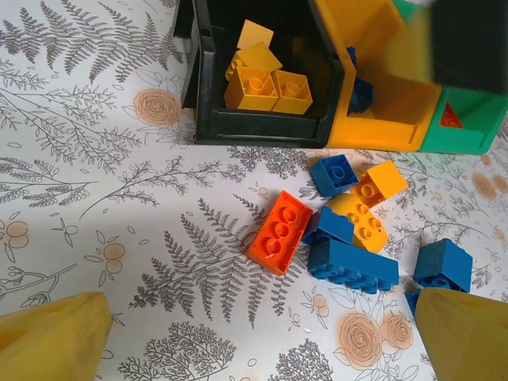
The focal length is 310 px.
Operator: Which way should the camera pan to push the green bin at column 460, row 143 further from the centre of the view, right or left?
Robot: Left.
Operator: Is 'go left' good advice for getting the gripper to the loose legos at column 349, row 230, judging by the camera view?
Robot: No.
